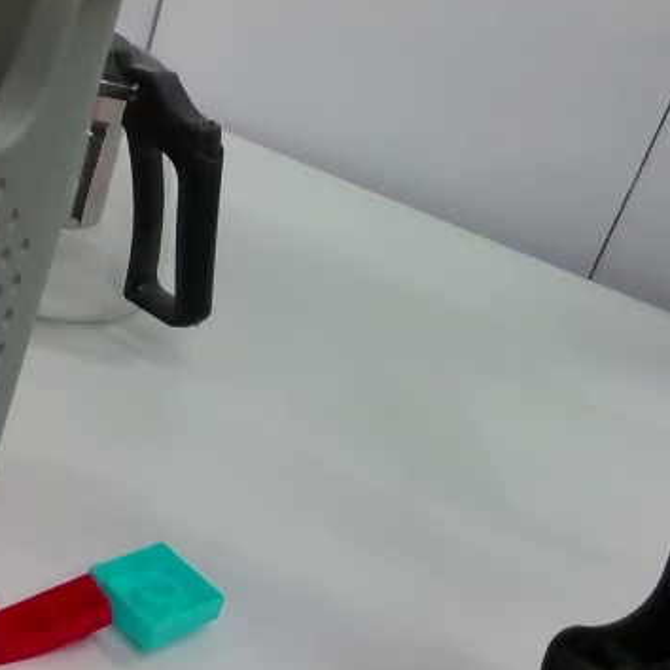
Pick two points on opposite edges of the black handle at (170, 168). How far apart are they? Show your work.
True span: about 11.1 cm
Endpoints: (165, 68), (180, 327)
Apparent span = sqrt((180 - 165)^2 + (327 - 68)^2) = 259 px
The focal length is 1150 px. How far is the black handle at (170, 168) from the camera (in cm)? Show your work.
Depth = focal length * true span / apparent span = 1150 * 11.1 / 259 = 49.3 cm
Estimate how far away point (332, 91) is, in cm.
88.0
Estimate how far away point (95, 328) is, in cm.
53.8
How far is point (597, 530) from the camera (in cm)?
51.8
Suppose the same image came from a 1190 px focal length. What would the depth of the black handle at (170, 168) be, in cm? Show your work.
Depth = focal length * true span / apparent span = 1190 * 11.1 / 259 = 51.0 cm
